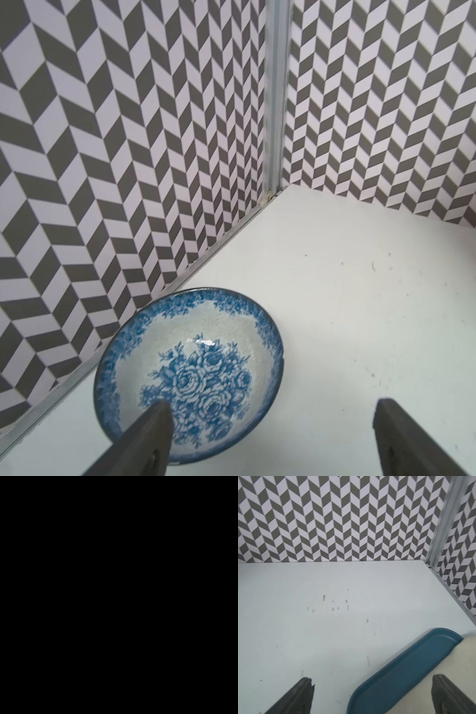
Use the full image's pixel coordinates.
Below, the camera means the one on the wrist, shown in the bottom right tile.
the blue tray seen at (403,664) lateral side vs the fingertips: Right.
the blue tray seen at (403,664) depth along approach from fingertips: 82 millimeters.
